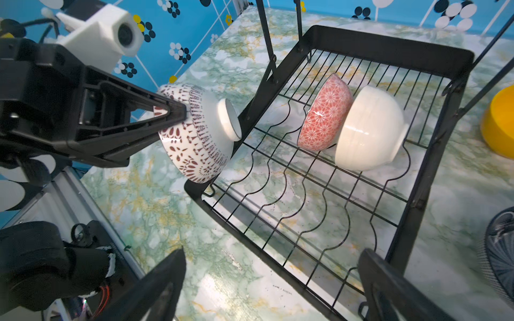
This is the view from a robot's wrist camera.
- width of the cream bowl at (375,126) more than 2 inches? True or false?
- true
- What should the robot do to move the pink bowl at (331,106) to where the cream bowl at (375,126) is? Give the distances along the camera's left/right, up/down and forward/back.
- right by 1.8 inches; down by 1.1 inches; back by 0.9 inches
